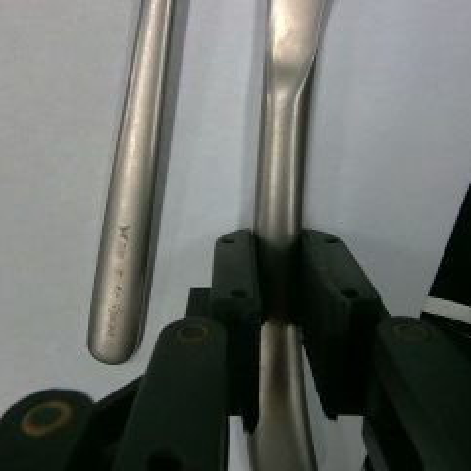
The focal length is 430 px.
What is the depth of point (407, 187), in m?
0.11
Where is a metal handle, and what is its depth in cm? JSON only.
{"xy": [114, 324], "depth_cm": 11.5}
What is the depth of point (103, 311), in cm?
11.4
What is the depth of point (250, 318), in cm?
7.0
